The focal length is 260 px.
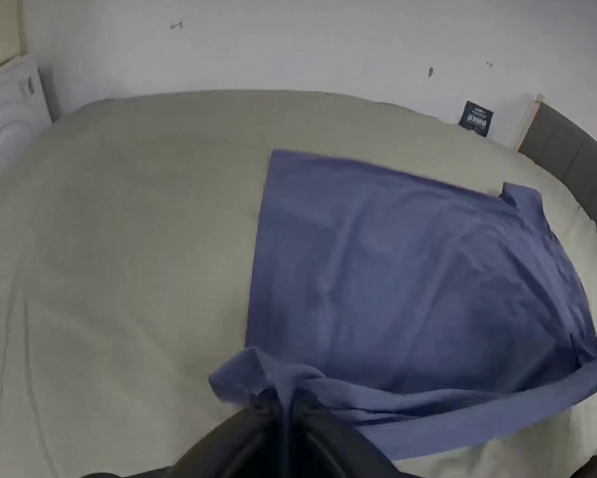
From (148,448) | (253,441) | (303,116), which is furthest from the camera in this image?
(303,116)

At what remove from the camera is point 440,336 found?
215mm

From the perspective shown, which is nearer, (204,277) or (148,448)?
(148,448)

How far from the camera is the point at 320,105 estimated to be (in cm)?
73.7

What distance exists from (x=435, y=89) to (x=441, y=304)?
3.503 feet

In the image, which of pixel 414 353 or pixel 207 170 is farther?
pixel 207 170

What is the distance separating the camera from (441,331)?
0.219 meters

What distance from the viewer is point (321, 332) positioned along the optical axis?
0.214 m

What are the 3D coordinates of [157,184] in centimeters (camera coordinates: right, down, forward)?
(-20.6, -8.7, 34.7)

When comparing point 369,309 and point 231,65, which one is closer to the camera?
point 369,309

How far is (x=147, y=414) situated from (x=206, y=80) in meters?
1.064

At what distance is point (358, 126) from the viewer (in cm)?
61.3

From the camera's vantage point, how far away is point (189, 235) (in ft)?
0.922

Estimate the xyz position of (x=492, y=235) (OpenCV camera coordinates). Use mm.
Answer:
(293, -17, 327)

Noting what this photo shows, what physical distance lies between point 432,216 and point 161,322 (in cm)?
36.0

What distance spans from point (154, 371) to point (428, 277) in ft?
0.943

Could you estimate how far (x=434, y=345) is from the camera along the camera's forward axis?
0.208 metres

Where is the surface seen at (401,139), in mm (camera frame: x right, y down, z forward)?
(256, -256, 601)

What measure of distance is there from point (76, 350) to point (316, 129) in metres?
0.570

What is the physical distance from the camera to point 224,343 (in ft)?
0.665

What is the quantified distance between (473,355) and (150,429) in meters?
0.299

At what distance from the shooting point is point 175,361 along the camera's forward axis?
18.5 centimetres

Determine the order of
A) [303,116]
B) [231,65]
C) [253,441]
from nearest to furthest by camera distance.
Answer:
1. [253,441]
2. [303,116]
3. [231,65]
